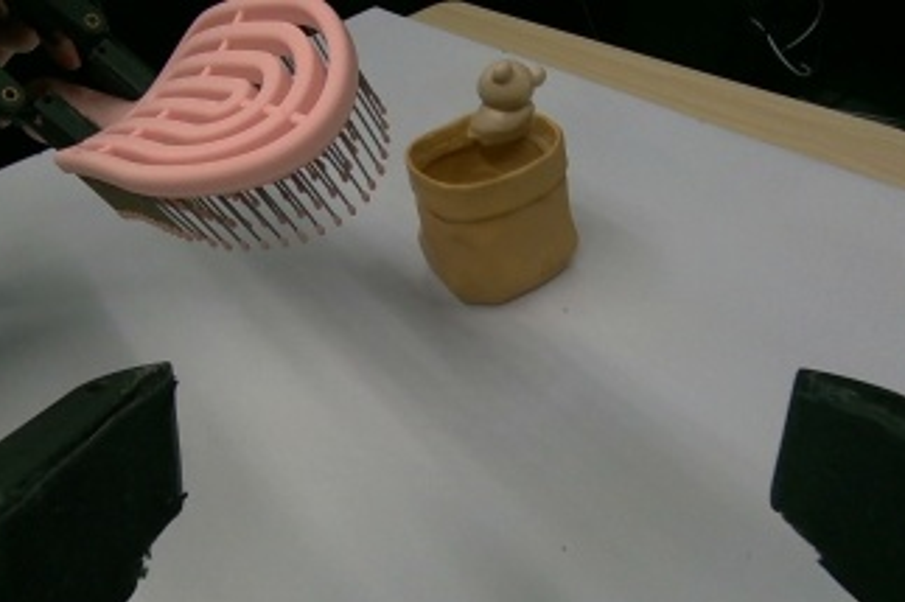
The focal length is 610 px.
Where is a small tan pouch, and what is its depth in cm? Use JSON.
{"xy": [494, 211], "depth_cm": 28.1}
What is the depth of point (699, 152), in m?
0.393
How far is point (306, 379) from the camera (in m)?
0.314
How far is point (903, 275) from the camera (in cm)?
29.8
